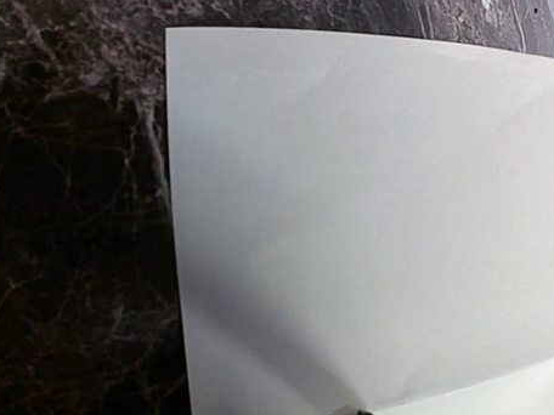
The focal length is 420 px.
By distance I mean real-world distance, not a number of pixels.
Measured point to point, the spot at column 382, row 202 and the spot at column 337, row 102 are 29 mm apart.
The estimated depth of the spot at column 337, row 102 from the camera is 106 mm.
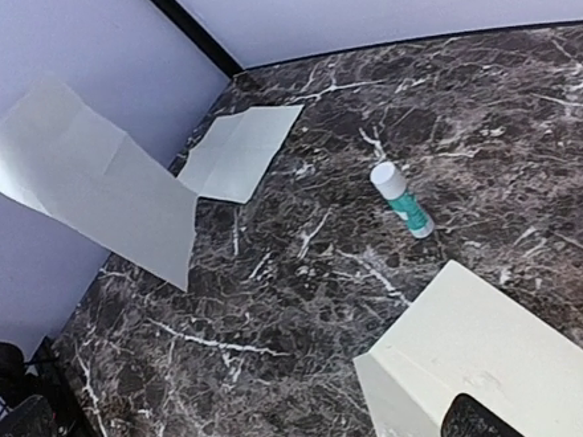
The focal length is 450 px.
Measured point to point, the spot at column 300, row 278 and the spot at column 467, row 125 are 249 mm apart.
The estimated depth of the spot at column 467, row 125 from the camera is 465 mm.
